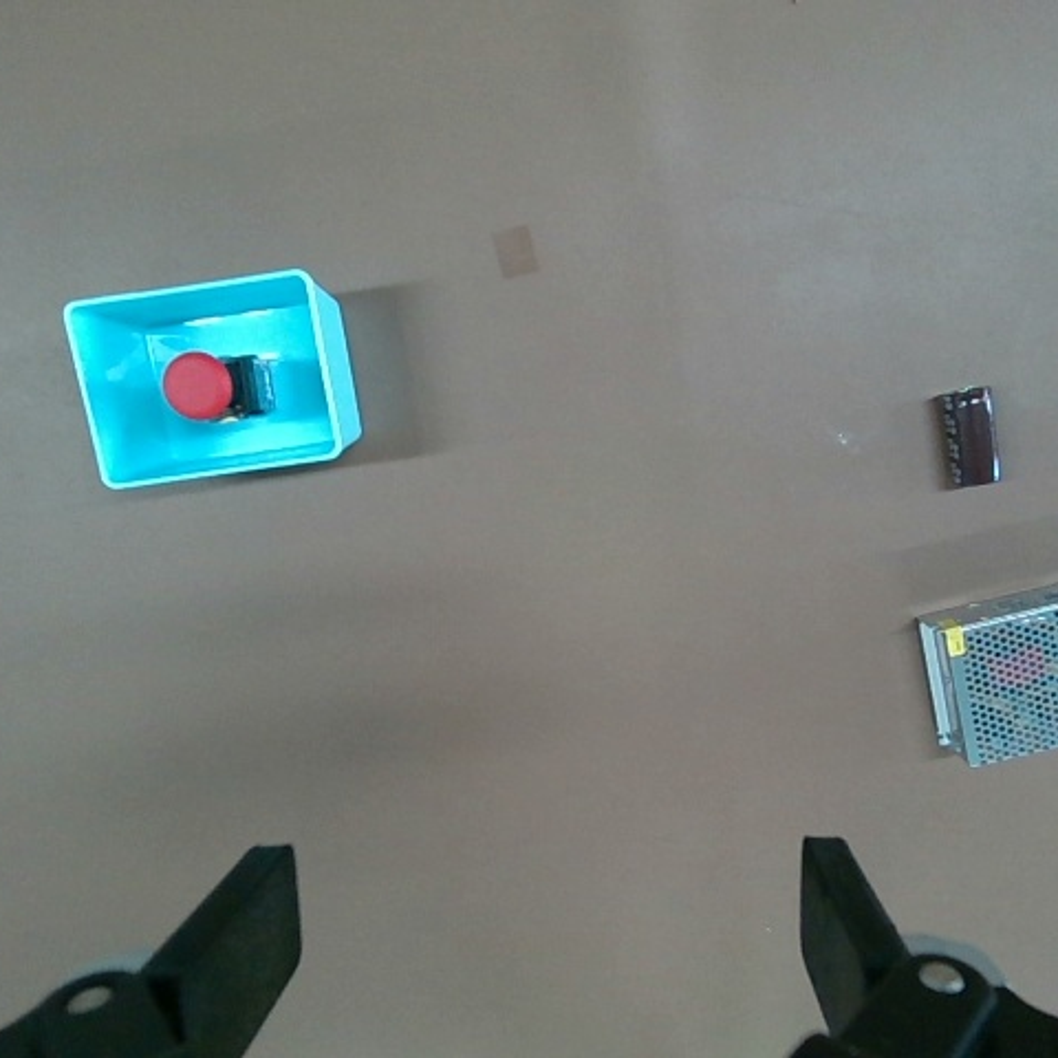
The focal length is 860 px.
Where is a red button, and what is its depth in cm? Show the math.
Position in the image: (197, 384)
Endpoints: (164, 385), (232, 385)
Size in the image = 232 − 164 = 68 px
Actual size ≈ 3.9 cm
Distance = focal length × actual size ÷ size in the image = 860 × 3.9 ÷ 68 = 49.3 cm
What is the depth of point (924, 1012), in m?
0.098
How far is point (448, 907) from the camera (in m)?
0.622
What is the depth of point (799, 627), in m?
0.590
